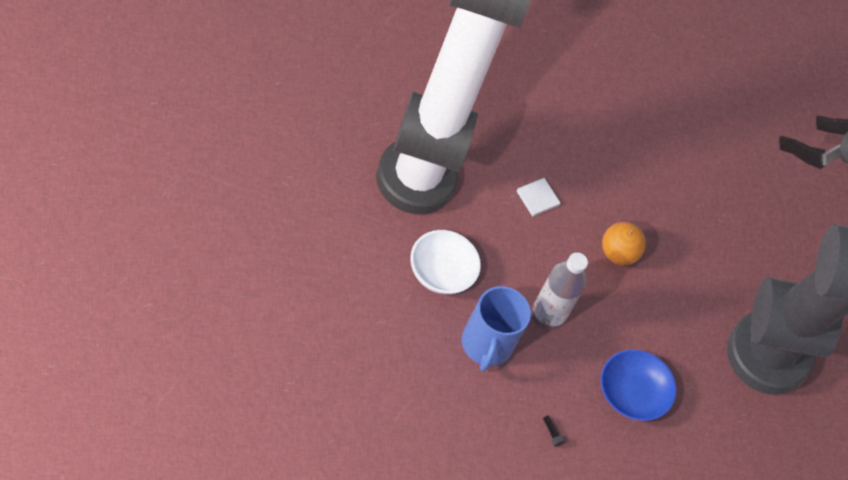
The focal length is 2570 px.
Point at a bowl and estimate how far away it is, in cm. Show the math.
Pixel: (638, 385)
Edges: (611, 357), (665, 412)
Span in pixels = √((665 − 611)² + (412 − 357)²) = 77 px
True span ≈ 12.4 cm
Depth = focal length × true span / span in pixels = 2570 × 12.4 / 77 = 413.9 cm
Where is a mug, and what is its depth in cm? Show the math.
Pixel: (495, 326)
Edges: (476, 361), (515, 290)
Span in pixels = √((515 − 476)² + (361 − 290)²) = 81 px
True span ≈ 13.3 cm
Depth = focal length × true span / span in pixels = 2570 × 13.3 / 81 = 422.0 cm
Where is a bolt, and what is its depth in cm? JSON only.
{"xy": [553, 432], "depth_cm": 408.5}
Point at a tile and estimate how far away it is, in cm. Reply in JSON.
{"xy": [538, 197], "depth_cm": 429.8}
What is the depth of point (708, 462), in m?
4.13
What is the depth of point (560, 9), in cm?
450.6
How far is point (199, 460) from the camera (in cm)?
394.5
